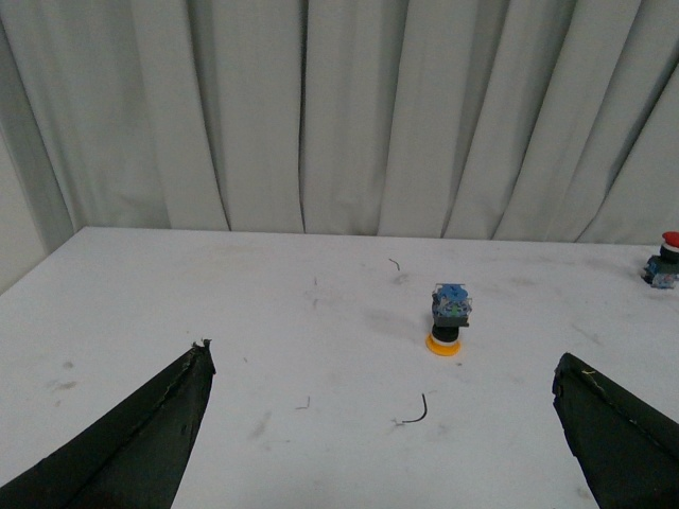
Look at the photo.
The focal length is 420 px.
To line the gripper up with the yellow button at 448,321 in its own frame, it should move 11cm to the right and 21cm down.
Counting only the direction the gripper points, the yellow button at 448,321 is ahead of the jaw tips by 27cm.
